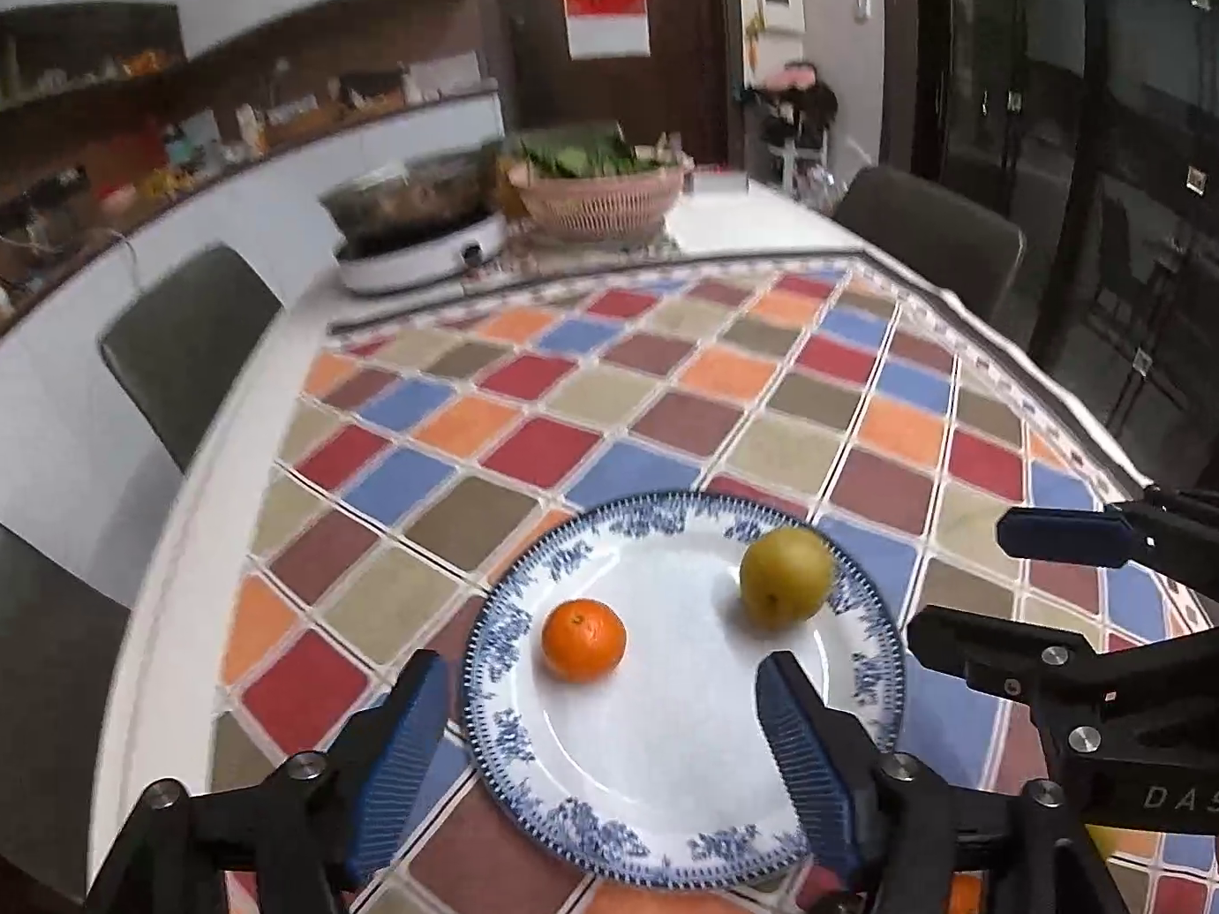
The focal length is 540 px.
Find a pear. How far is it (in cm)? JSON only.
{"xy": [787, 567], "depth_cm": 24.4}
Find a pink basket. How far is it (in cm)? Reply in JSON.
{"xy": [626, 204], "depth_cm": 58.6}
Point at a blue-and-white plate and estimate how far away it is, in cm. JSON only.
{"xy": [645, 774], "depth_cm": 22.3}
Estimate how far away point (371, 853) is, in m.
0.066
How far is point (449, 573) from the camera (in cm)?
31.5
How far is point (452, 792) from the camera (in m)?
0.225
